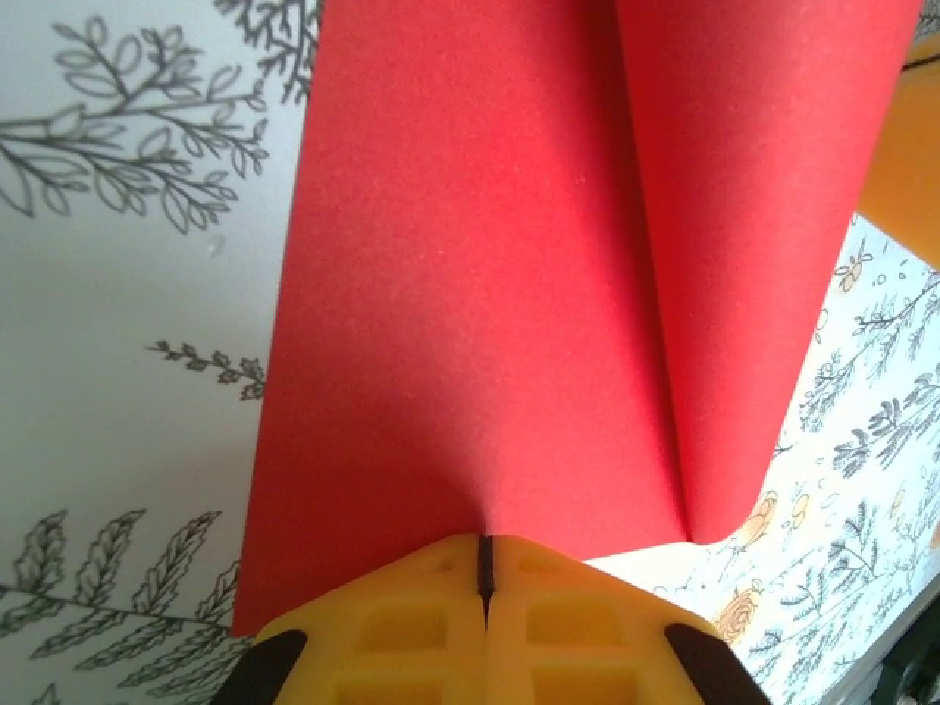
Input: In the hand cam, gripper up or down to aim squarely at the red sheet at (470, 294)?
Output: Up.
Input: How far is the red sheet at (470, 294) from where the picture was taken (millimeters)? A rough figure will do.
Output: 77 millimetres.
